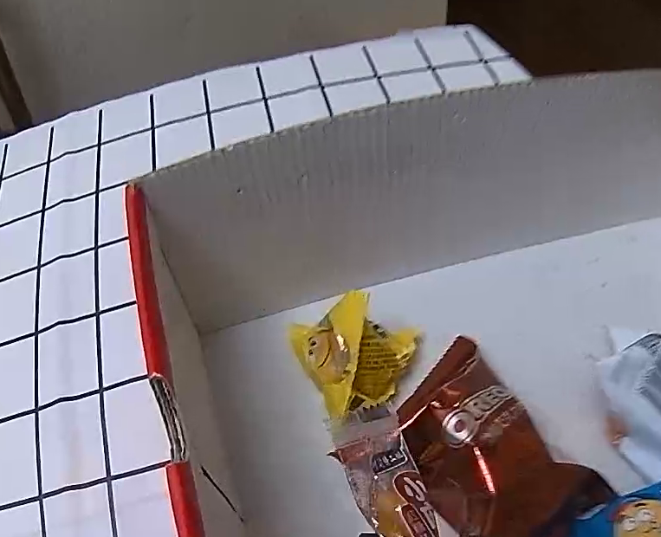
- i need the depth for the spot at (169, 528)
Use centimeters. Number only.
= 26.0
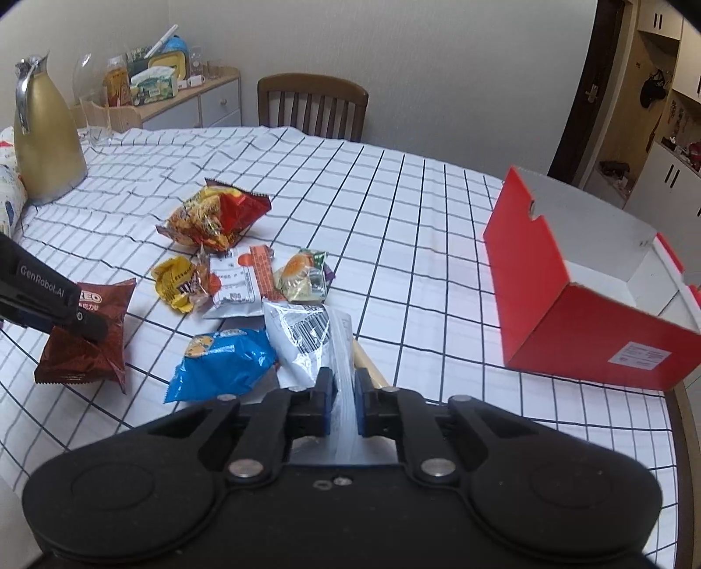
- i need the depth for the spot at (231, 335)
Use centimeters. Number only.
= 21.0
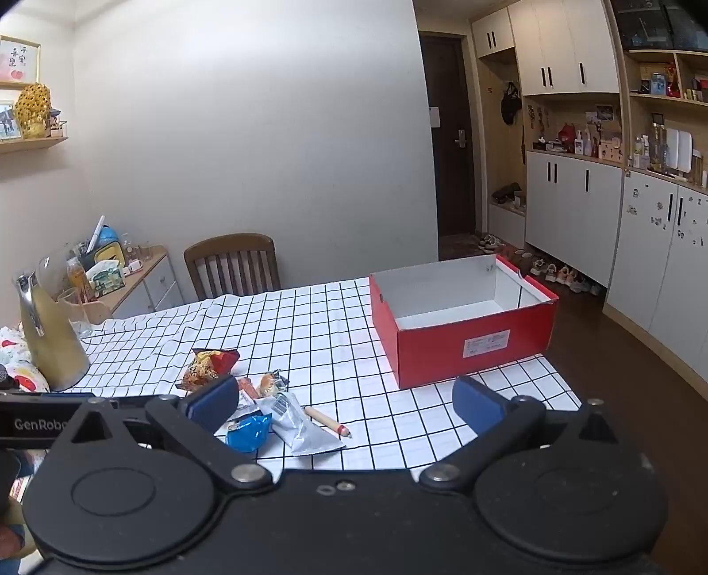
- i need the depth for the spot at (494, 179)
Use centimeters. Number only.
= 289.1
